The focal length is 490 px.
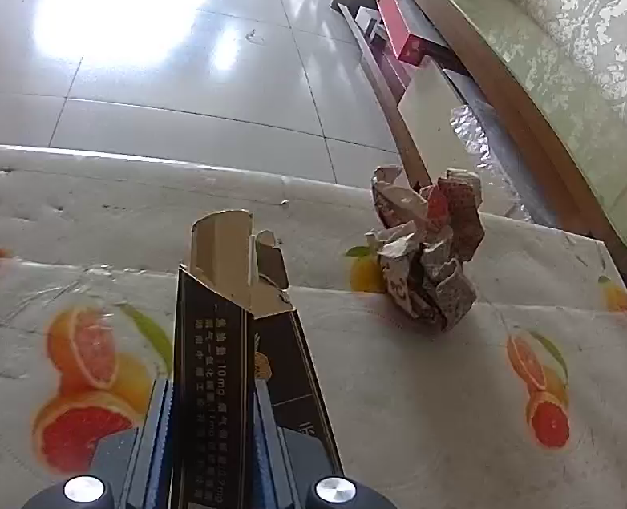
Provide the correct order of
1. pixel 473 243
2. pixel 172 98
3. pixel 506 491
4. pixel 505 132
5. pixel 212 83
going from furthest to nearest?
1. pixel 212 83
2. pixel 172 98
3. pixel 505 132
4. pixel 473 243
5. pixel 506 491

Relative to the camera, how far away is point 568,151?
646 mm

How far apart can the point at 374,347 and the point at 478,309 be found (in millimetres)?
85

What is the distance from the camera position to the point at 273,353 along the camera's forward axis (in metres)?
0.124

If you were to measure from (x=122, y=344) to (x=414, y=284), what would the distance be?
5.54 inches

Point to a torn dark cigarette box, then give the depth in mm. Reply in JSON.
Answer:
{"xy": [223, 402], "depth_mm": 109}

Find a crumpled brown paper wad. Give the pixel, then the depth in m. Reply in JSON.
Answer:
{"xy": [431, 250], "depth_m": 0.237}

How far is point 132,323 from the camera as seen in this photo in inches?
7.80

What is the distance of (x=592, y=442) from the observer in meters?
0.257

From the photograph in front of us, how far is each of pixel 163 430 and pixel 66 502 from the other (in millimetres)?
32

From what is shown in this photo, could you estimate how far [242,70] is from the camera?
1.215 metres

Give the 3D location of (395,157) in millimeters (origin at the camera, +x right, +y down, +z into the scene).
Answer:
(207, -236, 1191)

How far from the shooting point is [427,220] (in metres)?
0.247

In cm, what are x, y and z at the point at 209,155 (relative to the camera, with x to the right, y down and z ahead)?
(-20.2, -19.9, 95.3)

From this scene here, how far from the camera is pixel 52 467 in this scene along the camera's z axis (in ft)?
0.485

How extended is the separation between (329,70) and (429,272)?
4.165ft

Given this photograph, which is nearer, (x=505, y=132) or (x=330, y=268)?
(x=330, y=268)

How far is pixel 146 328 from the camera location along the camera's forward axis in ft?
0.654

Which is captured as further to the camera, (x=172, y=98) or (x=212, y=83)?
(x=212, y=83)
